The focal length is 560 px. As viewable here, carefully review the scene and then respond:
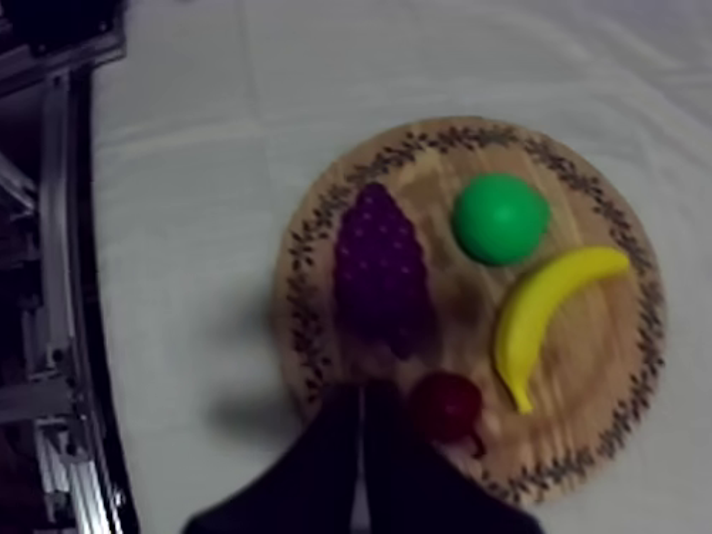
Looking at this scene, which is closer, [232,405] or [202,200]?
[232,405]

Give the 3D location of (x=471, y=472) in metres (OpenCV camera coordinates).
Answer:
(0.078, 0.142, 0.357)

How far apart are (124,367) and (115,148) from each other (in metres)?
0.183

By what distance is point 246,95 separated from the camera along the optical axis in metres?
0.442

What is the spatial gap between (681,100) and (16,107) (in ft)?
2.116

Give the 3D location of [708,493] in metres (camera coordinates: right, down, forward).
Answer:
(0.287, 0.188, 0.358)

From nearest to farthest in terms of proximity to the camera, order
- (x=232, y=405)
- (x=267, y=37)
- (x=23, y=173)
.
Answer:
(x=232, y=405)
(x=23, y=173)
(x=267, y=37)

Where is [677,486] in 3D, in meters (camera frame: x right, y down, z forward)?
(0.254, 0.176, 0.360)

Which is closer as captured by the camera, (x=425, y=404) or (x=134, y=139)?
(x=425, y=404)

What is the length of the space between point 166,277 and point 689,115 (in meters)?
0.493

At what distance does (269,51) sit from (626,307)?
366 mm

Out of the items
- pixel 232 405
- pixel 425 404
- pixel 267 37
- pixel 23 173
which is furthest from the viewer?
pixel 267 37

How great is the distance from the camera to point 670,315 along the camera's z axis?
39.8cm

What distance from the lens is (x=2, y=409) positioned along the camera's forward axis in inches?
13.31

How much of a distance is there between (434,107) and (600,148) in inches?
5.88

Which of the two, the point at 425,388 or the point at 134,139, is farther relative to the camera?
the point at 134,139

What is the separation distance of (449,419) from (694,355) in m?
0.226

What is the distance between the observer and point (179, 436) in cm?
36.7

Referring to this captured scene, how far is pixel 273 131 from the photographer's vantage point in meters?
0.433

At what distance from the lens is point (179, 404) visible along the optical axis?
0.373 m

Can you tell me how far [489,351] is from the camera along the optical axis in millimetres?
388

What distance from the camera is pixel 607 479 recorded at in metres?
0.363

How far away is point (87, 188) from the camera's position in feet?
1.389
